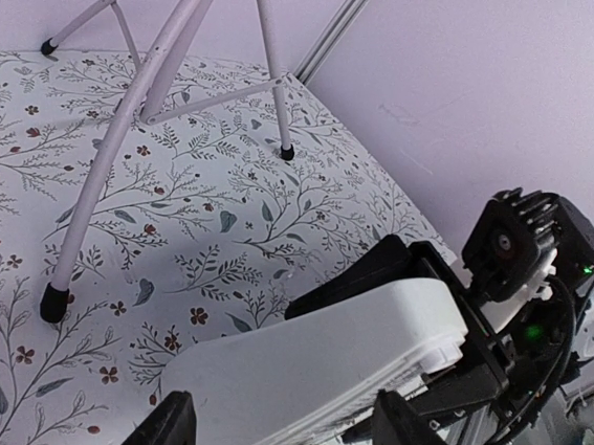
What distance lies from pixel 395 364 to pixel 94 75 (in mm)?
488

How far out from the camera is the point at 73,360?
0.202 m

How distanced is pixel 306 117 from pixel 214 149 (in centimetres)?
28.1

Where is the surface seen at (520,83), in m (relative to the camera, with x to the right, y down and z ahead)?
(0.435, -0.270, 0.567)

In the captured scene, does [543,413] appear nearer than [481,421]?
No

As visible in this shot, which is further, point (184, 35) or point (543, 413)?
point (543, 413)

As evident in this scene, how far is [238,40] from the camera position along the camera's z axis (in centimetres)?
62.8

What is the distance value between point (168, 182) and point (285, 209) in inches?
5.93

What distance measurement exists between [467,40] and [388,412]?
2.444 ft

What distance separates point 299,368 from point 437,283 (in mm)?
62

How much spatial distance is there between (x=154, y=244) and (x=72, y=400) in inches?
6.17

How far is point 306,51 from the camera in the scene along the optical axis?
31.09 inches

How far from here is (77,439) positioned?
169 mm

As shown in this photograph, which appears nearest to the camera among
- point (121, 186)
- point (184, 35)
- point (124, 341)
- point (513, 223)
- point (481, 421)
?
point (513, 223)

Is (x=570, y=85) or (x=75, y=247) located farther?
(x=570, y=85)

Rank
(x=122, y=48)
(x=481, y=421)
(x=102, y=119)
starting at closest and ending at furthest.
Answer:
(x=102, y=119) < (x=481, y=421) < (x=122, y=48)

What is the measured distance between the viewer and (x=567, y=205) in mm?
201

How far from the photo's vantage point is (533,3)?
0.500 metres

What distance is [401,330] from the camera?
0.111m

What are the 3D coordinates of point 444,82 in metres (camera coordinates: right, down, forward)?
(0.307, -0.290, 0.660)

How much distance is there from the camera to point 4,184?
0.793ft

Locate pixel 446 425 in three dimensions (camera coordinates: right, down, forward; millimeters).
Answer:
(87, 116, 171)

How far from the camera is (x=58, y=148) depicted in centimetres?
30.1
